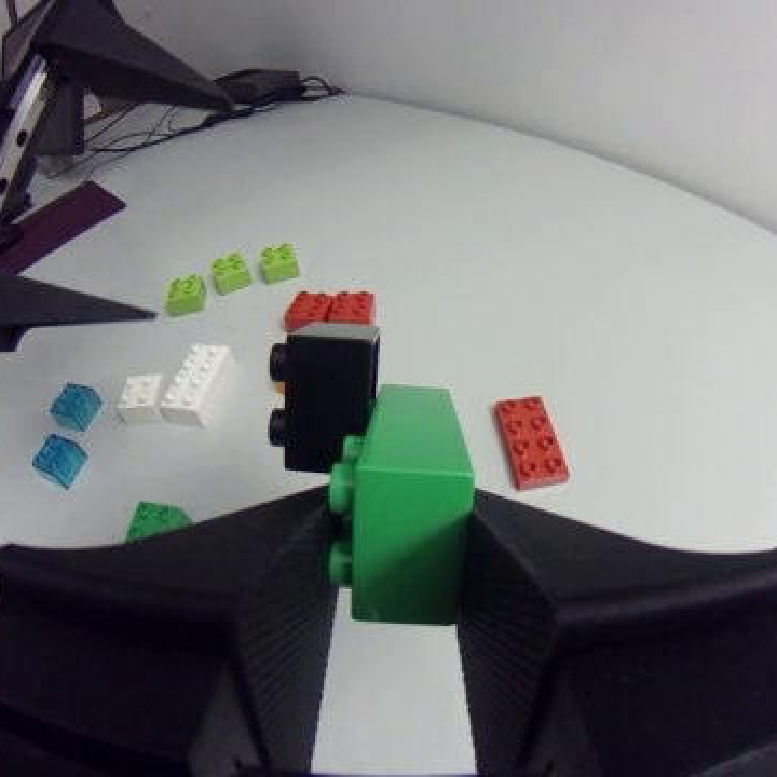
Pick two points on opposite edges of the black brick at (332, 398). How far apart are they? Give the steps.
Real size ≈ 2.0 cm
Endpoints: (284, 397), (375, 399)
Apparent size = √((375 - 284)² + (399 - 397)²) = 91 px
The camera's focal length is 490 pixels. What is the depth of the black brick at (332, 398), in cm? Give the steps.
Distance = focal length · real size / apparent size = 490 · 2.0 / 91 = 10.8 cm
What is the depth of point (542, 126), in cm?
68.0
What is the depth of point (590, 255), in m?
0.446
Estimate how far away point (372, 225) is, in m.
0.504
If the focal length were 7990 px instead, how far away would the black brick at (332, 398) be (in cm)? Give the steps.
Distance = focal length · real size / apparent size = 7990 · 2.0 / 91 = 175.6 cm
